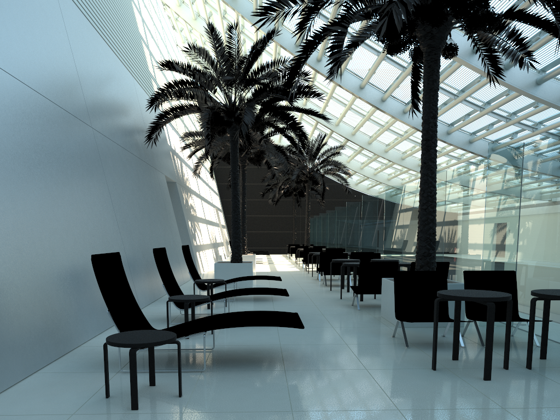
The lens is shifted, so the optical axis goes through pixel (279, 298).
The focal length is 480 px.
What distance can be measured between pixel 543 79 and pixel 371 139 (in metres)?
12.0

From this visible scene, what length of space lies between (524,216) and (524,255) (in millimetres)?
551

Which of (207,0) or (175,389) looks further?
(207,0)

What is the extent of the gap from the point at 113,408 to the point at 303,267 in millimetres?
16735

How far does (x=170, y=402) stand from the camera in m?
3.82

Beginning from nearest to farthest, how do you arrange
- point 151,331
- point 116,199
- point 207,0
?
point 151,331 < point 116,199 < point 207,0

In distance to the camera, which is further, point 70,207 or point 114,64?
point 114,64

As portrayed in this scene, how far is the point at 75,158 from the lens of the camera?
7135mm

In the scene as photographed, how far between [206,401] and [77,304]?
3009 millimetres

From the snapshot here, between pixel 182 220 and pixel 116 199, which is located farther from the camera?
pixel 182 220

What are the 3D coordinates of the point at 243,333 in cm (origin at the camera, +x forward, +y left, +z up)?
(659, 51, -48)

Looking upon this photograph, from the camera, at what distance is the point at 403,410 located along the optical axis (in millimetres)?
3642

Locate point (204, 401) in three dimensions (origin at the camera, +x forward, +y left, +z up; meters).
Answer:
(3.86, 0.61, -0.83)

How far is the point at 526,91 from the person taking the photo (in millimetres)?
12571

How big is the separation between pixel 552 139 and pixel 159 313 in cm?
645

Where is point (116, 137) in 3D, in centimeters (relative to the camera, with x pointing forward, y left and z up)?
(977, 336, 330)

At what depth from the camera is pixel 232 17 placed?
20.7 m

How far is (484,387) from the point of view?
4.21 m

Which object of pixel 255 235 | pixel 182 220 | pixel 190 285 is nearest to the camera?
pixel 190 285

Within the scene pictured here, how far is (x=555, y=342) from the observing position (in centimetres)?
604

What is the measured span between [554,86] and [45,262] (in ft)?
43.6

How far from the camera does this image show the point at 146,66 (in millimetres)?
15705

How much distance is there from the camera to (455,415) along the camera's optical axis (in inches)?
140
